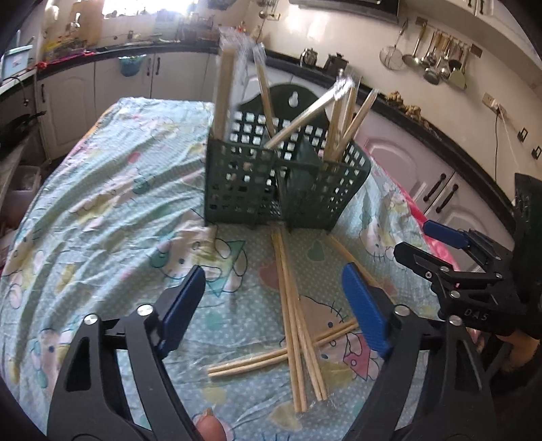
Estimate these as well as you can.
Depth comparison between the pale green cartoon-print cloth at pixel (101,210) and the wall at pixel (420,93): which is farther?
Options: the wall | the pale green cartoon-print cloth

the wall

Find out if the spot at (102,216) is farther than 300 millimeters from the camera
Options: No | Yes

No

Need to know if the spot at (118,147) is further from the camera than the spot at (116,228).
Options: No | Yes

Yes

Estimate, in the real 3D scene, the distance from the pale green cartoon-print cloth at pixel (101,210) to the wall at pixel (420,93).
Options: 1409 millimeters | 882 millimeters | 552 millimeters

1409 millimeters

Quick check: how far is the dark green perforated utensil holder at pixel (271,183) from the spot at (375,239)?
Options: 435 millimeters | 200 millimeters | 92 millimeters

200 millimeters

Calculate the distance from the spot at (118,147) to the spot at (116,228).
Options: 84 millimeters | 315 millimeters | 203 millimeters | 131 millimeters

203 millimeters

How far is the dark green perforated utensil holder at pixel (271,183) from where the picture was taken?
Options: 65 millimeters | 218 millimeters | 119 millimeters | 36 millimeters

218 millimeters

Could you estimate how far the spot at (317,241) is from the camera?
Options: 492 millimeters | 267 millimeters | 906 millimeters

267 millimeters

